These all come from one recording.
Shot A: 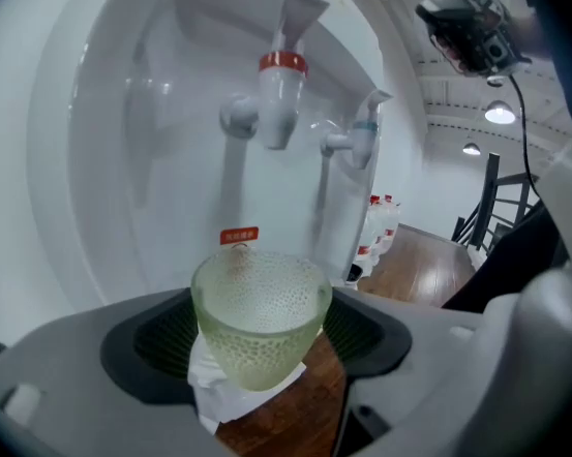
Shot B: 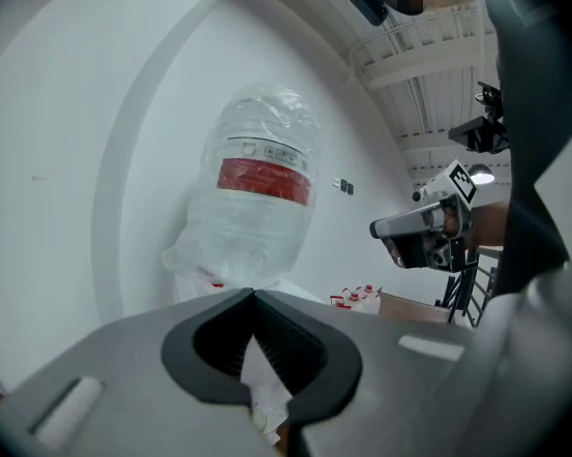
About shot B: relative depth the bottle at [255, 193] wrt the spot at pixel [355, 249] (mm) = -1229
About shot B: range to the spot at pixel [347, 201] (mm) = 1293
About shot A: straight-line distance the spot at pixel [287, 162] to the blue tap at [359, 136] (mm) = 82
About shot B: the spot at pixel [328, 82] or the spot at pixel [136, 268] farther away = spot at pixel [328, 82]
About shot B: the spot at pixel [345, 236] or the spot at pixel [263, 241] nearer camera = spot at pixel [263, 241]
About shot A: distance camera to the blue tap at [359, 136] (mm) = 143
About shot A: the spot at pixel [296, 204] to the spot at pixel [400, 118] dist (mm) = 2183
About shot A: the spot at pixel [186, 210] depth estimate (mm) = 113
